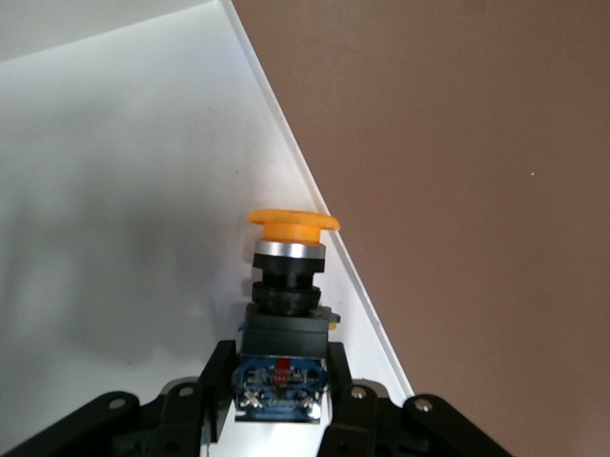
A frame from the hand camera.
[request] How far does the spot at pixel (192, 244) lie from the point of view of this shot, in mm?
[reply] 196 mm
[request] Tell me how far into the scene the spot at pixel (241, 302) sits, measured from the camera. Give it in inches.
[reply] 7.8 in
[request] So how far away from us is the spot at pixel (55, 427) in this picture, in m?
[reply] 0.100 m
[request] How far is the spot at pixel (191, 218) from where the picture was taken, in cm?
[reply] 19.6 cm
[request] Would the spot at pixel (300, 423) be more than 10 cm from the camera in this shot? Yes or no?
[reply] Yes
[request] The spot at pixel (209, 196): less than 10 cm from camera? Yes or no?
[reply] No
